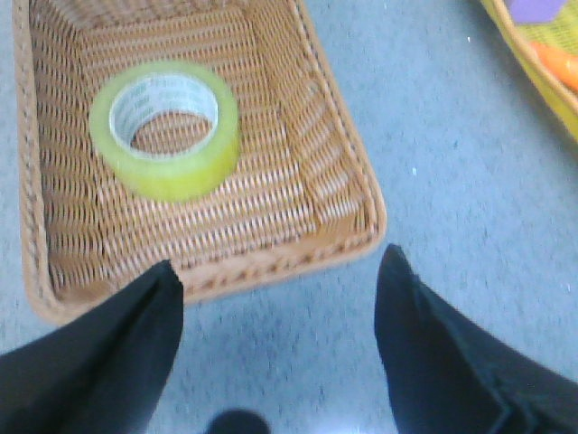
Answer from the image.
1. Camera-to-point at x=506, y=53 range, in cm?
48 cm.
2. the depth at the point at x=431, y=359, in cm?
9 cm.
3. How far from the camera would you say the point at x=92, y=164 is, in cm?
38 cm.
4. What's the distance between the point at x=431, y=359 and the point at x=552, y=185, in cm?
39 cm.
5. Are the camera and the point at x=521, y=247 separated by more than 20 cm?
Yes.
